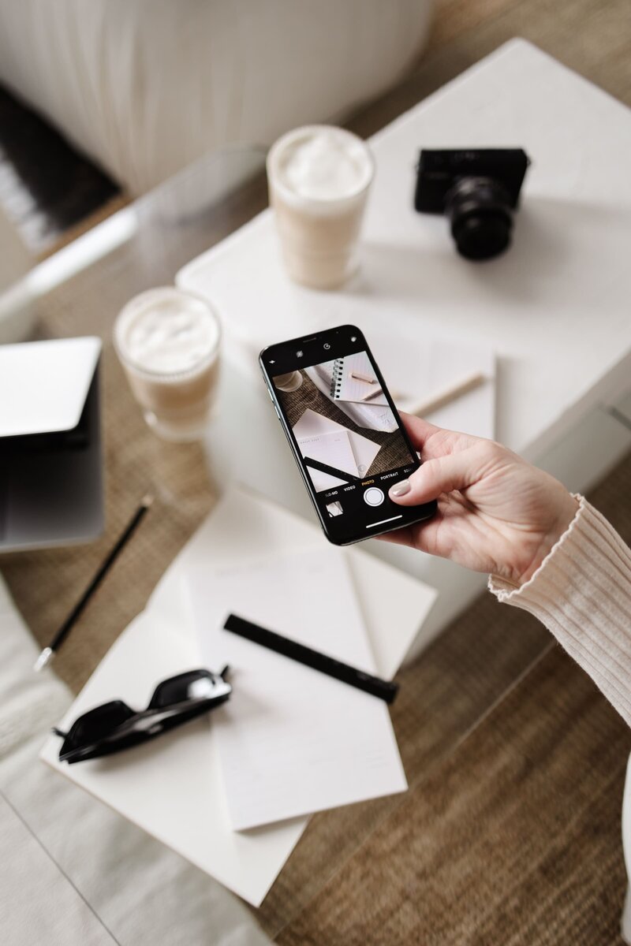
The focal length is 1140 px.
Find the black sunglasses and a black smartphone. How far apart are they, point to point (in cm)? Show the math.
Black sunglasses: at (146, 722), depth ≈ 82.0 cm
Black smartphone: at (342, 431), depth ≈ 78.2 cm
Gap across the image ≈ 25.2 cm
Depth gap = 82.0 - 78.2 = 3.8 cm
Total distance = sqrt(gap across the image^2 + depth gap^2) = sqrt(25.2^2 + 3.8^2) = 25.5 cm
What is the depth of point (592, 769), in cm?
95.4
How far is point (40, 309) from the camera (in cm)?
104.1
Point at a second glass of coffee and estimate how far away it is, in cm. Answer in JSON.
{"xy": [319, 200], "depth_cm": 87.1}
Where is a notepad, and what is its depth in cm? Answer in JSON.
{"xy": [290, 698], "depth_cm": 84.3}
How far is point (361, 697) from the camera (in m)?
0.85
